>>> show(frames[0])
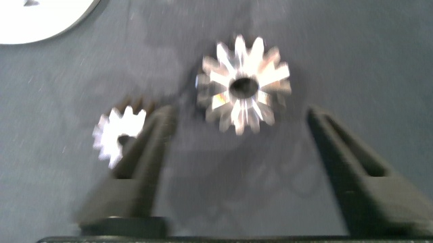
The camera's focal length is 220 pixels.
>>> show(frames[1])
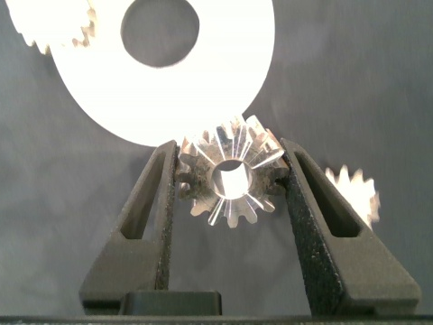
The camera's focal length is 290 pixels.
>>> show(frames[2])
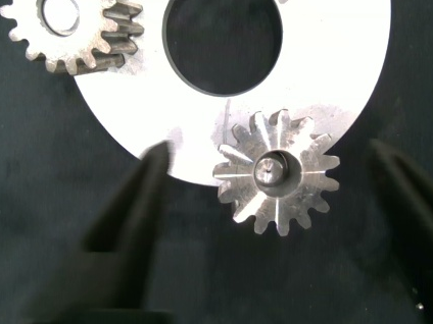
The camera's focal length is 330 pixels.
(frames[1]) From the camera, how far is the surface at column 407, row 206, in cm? 21.9 centimetres.
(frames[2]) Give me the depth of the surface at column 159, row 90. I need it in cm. 15.2 centimetres.
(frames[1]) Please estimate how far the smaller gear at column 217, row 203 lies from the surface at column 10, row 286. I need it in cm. 22.0 centimetres.
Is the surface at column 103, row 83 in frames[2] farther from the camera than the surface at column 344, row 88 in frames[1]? No.
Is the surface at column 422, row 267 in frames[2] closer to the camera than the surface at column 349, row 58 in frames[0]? Yes.
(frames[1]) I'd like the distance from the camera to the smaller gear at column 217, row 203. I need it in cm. 11.1 centimetres.
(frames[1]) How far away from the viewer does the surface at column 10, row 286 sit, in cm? 22.6 centimetres.
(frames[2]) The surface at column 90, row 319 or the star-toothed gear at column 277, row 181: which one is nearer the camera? The surface at column 90, row 319.
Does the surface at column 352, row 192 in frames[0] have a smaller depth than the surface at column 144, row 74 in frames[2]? Yes.
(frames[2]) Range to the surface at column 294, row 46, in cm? 13.9 centimetres.
